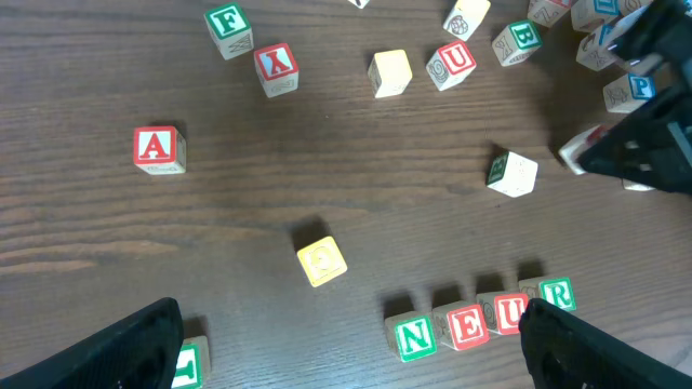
- what depth is pixel 216,362 at
Round it. Answer in a sentence.
- Pixel 216,362 is at a depth of 27 cm.
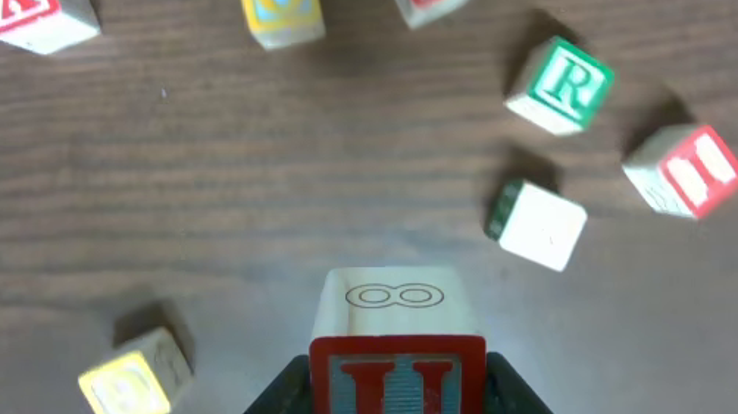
- what depth is pixel 718,295 at
Round it. Answer in a sentence.
- Pixel 718,295 is at a depth of 24 cm.
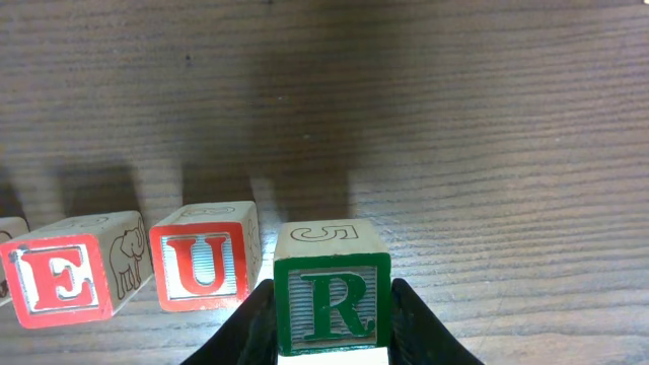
- what depth is pixel 625,47 at
Round it. Answer in a sentence.
- Pixel 625,47 is at a depth of 13 cm.
